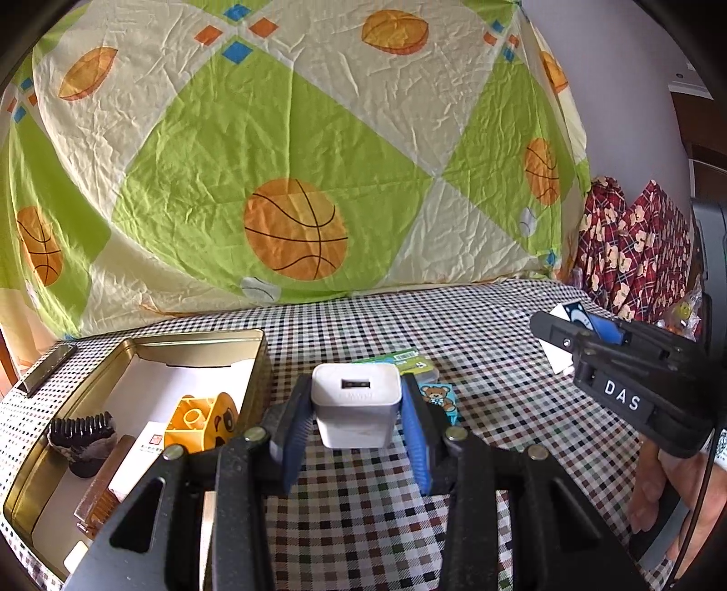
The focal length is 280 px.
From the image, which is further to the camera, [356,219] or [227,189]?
[356,219]

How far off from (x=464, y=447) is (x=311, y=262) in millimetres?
373

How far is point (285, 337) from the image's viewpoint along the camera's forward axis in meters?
0.362

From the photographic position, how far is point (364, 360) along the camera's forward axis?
12.05 inches

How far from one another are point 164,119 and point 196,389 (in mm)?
377

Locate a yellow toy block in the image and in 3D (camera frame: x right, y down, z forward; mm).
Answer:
[200, 421], at (-92, 65, 137)

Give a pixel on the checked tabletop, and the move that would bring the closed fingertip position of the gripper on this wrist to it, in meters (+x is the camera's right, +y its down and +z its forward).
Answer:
(477, 337), offset (0.164, 0.000, 0.216)

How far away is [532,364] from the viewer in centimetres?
27.7

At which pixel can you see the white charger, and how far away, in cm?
[356,405], 10.5 cm

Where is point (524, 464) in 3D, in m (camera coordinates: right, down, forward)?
(0.048, 0.044, 0.059)

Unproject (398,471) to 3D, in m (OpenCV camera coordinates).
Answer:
(0.030, 0.115, 0.174)

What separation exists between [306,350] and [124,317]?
1.152ft

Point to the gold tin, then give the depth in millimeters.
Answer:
(136, 346), 262 millimeters

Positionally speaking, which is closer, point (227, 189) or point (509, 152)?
point (227, 189)

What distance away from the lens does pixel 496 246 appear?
0.498 m

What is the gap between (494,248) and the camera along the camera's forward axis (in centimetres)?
49.8

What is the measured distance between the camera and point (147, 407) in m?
0.212

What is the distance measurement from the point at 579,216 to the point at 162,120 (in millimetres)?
981

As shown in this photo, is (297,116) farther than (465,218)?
No

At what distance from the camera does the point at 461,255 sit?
0.485 meters

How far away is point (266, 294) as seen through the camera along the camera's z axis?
435mm
